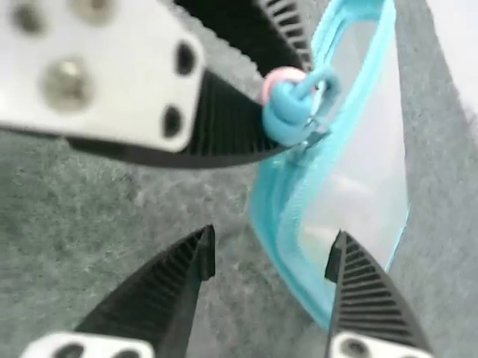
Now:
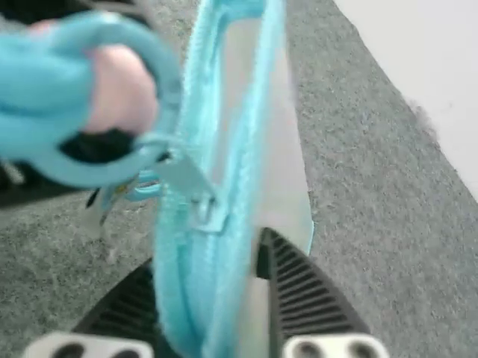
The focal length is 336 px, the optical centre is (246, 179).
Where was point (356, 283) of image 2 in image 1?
hidden
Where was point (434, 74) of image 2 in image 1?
out of view
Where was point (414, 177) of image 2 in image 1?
[448, 183]
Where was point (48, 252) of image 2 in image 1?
[70, 175]
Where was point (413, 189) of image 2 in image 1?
[444, 195]
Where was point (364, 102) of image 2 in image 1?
[419, 92]
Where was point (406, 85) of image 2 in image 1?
[466, 85]
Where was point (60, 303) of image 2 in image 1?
[74, 230]
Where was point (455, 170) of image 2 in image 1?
out of view
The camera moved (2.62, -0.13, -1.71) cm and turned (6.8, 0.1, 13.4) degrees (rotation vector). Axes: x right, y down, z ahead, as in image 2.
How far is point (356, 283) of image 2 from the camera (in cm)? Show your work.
Same point in image 1: hidden, so can't triangulate
Depth ≈ 28.8 cm
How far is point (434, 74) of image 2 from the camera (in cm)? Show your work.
Same point in image 1: out of view, so can't triangulate
Depth ≈ 37.7 cm
